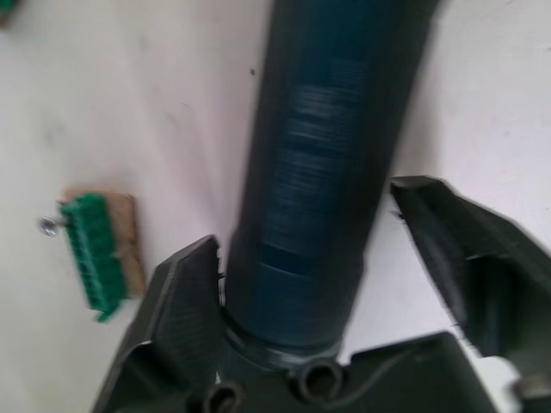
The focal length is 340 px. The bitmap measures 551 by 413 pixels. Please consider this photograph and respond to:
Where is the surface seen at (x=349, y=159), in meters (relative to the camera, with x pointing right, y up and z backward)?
(0.016, 0.010, -0.074)

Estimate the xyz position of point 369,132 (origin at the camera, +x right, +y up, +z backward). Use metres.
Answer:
(0.020, 0.016, -0.073)

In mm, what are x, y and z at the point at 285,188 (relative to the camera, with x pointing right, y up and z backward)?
(2, 4, -76)

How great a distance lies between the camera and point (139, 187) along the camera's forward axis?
13.2 cm

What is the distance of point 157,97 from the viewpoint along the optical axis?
0.12 metres

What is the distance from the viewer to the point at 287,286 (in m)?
0.09

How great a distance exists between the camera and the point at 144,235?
0.456 feet

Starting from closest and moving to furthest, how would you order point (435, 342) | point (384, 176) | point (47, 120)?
point (435, 342) → point (384, 176) → point (47, 120)

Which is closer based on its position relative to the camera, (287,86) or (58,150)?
(287,86)

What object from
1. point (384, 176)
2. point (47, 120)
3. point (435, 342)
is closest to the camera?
point (435, 342)

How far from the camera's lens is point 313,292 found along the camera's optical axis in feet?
0.28

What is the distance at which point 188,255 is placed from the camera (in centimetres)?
8.6

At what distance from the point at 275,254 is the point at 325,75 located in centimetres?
4.2

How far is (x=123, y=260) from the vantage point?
0.469 ft

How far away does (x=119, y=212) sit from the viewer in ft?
0.44

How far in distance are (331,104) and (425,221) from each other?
0.04 m

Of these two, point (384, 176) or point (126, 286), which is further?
point (126, 286)

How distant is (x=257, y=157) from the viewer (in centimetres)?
8.1

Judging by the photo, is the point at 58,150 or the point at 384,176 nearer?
the point at 384,176

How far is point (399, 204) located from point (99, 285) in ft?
0.39

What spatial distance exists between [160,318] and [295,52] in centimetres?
6.2

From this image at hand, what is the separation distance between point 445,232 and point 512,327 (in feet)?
0.07
